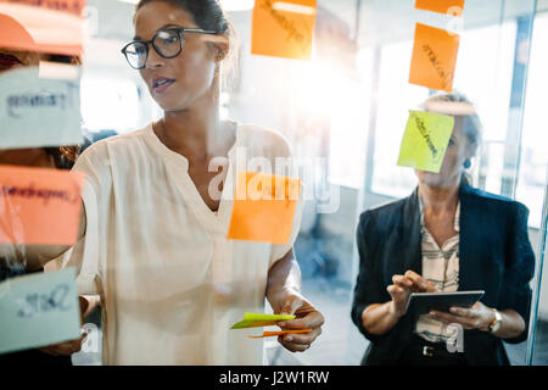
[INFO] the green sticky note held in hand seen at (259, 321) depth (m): 0.71
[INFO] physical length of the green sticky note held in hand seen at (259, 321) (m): 0.08
